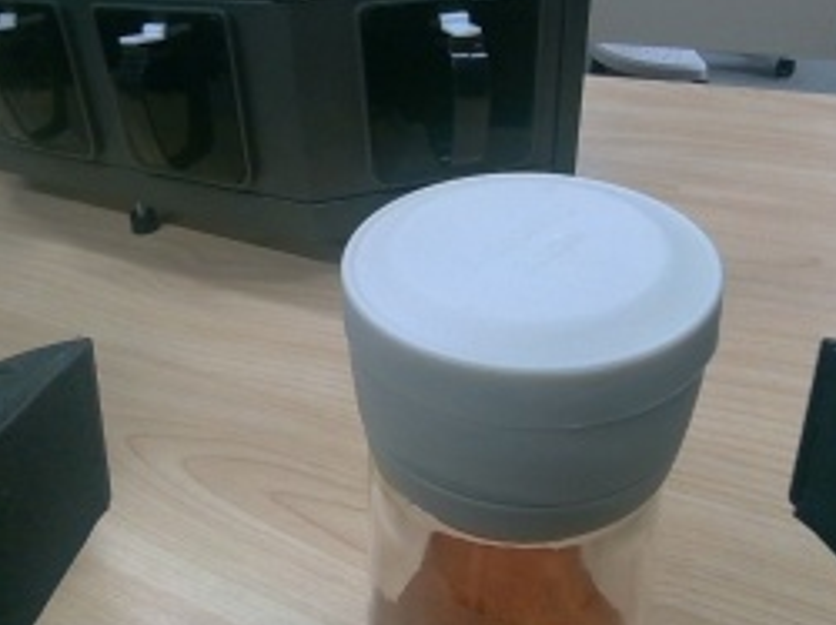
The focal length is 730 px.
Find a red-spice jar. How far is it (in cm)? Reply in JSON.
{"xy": [533, 282], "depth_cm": 11.2}
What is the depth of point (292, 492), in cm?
26.9
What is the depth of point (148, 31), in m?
0.359
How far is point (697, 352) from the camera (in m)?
0.106
